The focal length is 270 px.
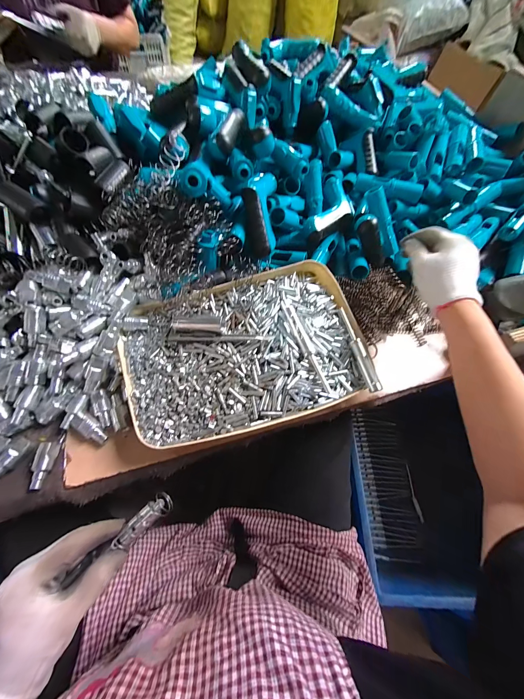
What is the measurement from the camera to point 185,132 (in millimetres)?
450

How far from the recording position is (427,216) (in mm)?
565

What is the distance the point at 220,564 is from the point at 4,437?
353 mm

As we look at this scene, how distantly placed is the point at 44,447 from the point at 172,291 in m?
0.256

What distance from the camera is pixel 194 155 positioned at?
0.451 metres

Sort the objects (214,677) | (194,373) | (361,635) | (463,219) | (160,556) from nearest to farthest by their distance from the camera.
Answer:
(214,677) < (194,373) < (361,635) < (160,556) < (463,219)

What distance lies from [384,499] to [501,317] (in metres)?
0.485

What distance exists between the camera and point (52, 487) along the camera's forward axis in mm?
327

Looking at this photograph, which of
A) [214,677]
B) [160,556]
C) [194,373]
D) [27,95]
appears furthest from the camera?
[27,95]

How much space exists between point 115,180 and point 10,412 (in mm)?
358

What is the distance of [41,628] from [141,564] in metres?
0.257

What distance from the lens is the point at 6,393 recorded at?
1.145ft

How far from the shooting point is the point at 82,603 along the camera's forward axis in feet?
0.769

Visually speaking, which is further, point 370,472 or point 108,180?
point 370,472

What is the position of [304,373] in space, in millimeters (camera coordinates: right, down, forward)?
(59, 33, 370)

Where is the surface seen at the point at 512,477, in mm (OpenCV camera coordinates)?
(244, 125, 262)

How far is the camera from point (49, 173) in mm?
413

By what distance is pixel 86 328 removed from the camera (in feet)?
1.181

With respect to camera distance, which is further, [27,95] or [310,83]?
[27,95]

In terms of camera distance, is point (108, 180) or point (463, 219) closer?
point (108, 180)

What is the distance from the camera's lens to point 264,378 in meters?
0.352

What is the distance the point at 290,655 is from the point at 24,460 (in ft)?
1.164

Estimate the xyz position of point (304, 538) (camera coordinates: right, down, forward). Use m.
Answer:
(0.069, 0.306, 0.437)
